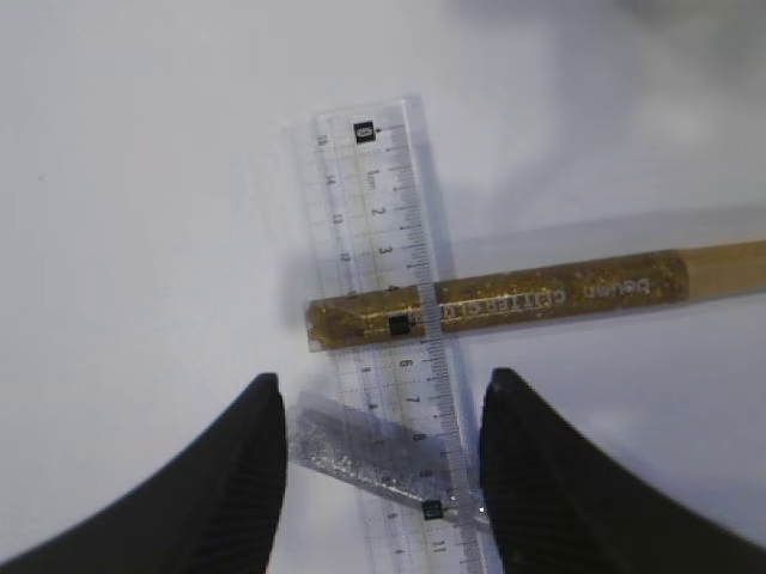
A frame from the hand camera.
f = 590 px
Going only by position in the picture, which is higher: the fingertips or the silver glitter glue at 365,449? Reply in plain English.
The fingertips are higher in the picture.
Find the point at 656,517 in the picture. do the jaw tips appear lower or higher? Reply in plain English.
In the picture, the jaw tips appear higher than the point at 656,517.
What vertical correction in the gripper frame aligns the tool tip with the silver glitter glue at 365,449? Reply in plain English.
The up/down offset of the silver glitter glue at 365,449 from the tool axis, in the gripper's own frame, is 38 mm down.
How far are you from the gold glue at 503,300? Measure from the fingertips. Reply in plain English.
The Euclidean distance from the gripper fingertips to the gold glue at 503,300 is 46 mm.
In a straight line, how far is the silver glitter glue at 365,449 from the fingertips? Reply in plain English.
Measured from the fingertips, the silver glitter glue at 365,449 is 45 mm away.
